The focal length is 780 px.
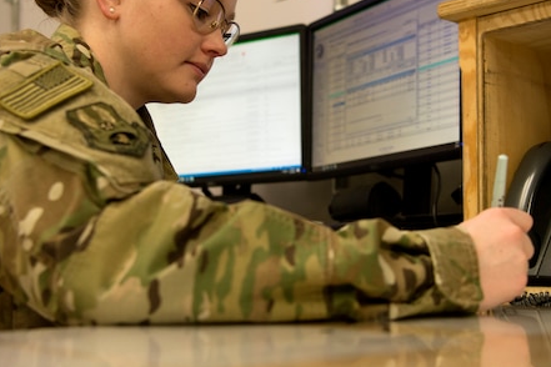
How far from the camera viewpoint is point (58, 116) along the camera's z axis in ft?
2.13

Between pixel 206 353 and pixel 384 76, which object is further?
pixel 384 76

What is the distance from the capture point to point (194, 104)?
2160mm

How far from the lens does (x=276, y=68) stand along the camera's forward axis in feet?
6.50

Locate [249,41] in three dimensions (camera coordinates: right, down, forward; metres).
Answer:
(-0.07, -0.37, 2.04)

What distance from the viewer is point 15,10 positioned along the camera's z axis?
2.62 meters

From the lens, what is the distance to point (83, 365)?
403 mm

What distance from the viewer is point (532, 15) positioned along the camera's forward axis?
1.08 meters

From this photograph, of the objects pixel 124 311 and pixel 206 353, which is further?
pixel 124 311

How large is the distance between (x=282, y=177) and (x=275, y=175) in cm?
2

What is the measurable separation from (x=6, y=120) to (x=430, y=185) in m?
1.12

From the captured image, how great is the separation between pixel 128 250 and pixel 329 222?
133 cm

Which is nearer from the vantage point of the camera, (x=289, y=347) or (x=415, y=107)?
(x=289, y=347)

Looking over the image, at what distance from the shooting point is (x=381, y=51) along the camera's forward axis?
5.48 feet

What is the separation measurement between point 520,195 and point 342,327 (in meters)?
0.62

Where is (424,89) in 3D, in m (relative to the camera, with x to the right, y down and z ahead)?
(0.29, -0.18, 1.53)

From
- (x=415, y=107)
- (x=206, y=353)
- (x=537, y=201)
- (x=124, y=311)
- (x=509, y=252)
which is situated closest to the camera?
(x=206, y=353)

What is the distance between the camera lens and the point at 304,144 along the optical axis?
1.89m

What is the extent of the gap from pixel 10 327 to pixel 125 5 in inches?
18.9

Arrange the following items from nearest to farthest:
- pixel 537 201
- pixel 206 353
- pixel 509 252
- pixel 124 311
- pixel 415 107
1. pixel 206 353
2. pixel 124 311
3. pixel 509 252
4. pixel 537 201
5. pixel 415 107

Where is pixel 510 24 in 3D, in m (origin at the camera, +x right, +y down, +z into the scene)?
(0.33, -0.23, 1.11)

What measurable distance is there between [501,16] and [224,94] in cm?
107

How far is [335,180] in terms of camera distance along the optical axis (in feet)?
6.71
